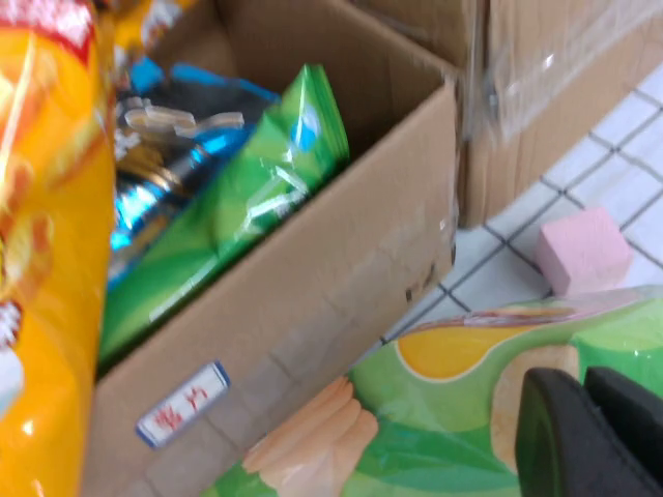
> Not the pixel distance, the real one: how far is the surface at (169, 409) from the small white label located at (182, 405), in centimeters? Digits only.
0.6
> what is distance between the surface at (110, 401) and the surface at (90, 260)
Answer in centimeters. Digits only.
5.1
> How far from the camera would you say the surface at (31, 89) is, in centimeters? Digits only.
18.4
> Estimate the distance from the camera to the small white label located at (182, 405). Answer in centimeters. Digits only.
25.5
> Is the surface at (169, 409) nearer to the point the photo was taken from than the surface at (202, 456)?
Yep
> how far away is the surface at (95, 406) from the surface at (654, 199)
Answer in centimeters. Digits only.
34.4
